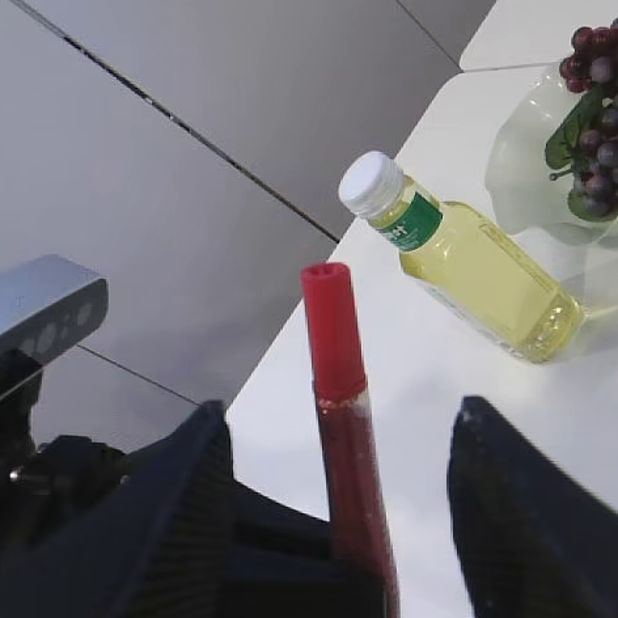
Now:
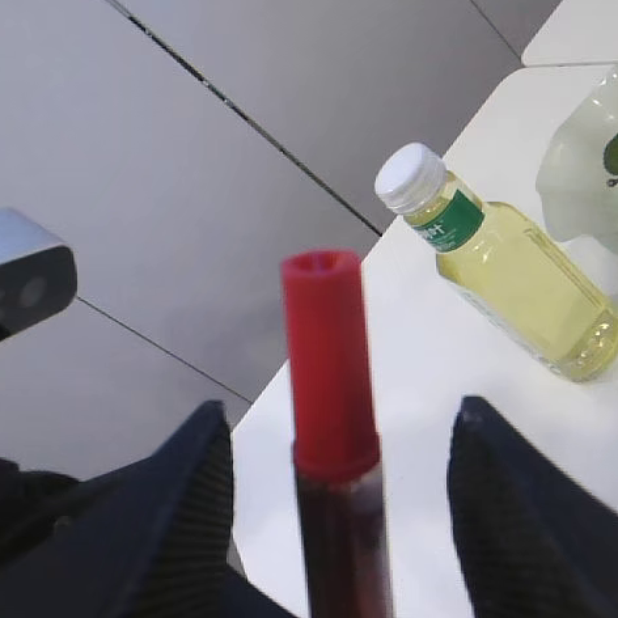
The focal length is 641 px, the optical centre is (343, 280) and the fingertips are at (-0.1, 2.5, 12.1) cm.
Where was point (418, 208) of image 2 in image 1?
[381, 212]
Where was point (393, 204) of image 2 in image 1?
[357, 210]
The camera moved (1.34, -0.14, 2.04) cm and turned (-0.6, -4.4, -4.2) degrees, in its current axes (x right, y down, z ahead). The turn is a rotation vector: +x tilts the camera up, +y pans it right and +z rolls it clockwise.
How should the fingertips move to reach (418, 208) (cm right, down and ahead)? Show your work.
In image 1: (381, 212)
Lens distortion: small
Corrected for the turn = (381, 212) rotated by (0.6, 4.4, 4.2) degrees = (436, 209)
Shift in x = 436 − 418 = 18 px
Pixels from centre = 436 − 343 = 93 px
Depth = (focal length × move right − pixels from centre × move ahead) / shift = (641 × 1.34 − 93 × 2.04) / 18 = (858.94 − 189.72) / 18 = 669.22 / 18 = 37.2 cm
Right of the camera = (x − centre x) × depth / focal length = (418 − 343) × 37.2 / 641 = 4.4 cm
Down from the camera = (y − centre y) × depth / focal length = (208 − 280) × 37.2 / 641 = -4.2 cm
Offset = (right, down, depth) − fingertips = (4.4, -4.2, 37.2) − (-0.1, 2.5, 12.1) = (4.5, -6.7, 25.1) cm
Would closing now pinch that exact spot? no
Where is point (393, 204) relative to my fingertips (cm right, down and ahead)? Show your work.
In image 1: (357, 210)
Lens distortion: small
Corrected for the turn = (357, 210) rotated by (0.6, 4.4, 4.2) degrees = (412, 206)
Shift in x = 412 − 393 = 19 px
Pixels from centre = 412 − 343 = 69 px
Depth = (focal length × move right − pixels from centre × move ahead) / shift = (641 × 1.34 − 69 × 2.04) / 19 = (858.94 − 140.76) / 19 = 718.18 / 19 = 37.8 cm
Right of the camera = (x − centre x) × depth / focal length = (393 − 343) × 37.8 / 641 = 2.9 cm
Down from the camera = (y − centre y) × depth / focal length = (204 − 280) × 37.8 / 641 = -4.5 cm
Offset = (right, down, depth) − fingertips = (2.9, -4.5, 37.8) − (-0.1, 2.5, 12.1) = (3.0, -7.0, 25.7) cm
Would closing now pinch that exact spot? no
